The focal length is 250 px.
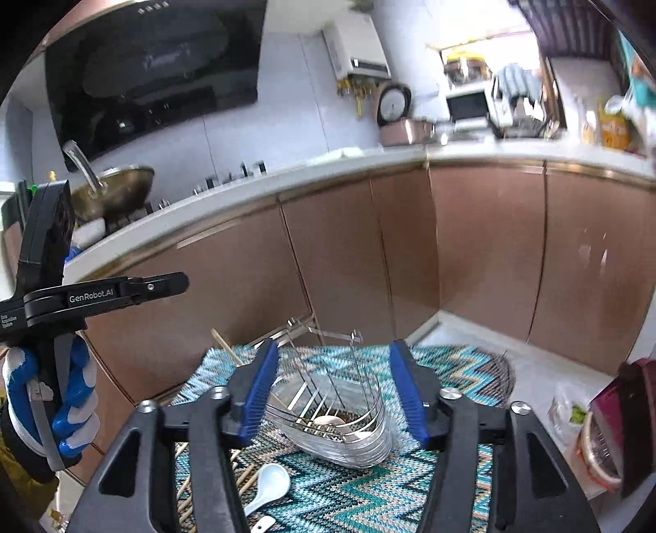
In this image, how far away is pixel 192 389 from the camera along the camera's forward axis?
425 millimetres

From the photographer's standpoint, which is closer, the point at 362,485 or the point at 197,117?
the point at 362,485

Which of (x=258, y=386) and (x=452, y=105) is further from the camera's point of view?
(x=452, y=105)

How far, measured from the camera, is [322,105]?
110.0 cm

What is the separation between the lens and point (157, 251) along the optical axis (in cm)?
42.2

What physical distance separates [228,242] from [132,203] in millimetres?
381

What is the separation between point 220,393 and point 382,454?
9.72 inches

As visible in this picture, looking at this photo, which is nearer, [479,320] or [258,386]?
[258,386]

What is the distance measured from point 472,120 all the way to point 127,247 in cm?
148.0

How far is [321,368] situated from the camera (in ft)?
1.371

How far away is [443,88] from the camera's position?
101.7 cm

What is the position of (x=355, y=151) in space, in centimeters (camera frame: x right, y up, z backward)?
(7.4, 42.9, -77.5)

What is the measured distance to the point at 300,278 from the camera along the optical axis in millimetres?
639

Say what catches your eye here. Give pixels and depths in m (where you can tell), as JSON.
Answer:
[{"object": "wire utensil rack", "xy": [340, 405]}, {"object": "glossy ceramic soup spoon", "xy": [269, 483], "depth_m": 0.229}]

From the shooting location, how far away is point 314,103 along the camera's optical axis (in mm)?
1073

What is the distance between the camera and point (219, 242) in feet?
1.639

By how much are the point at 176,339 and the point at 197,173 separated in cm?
72.8

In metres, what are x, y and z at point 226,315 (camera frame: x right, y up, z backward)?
(-0.249, -0.084, -0.546)
